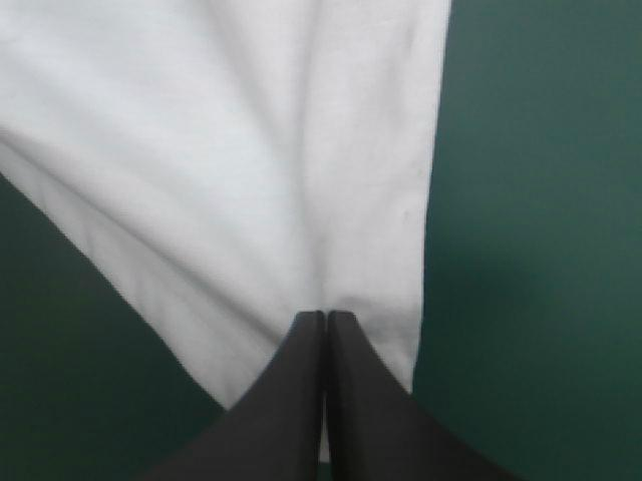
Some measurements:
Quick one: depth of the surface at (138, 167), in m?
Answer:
0.159 metres
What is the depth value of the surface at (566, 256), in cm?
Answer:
15.8 centimetres
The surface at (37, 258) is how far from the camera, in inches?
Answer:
7.1 inches
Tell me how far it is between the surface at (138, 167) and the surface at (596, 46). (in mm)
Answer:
147 millimetres
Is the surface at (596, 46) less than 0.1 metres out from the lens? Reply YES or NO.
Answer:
NO
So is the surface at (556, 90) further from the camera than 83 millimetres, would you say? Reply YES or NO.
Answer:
YES
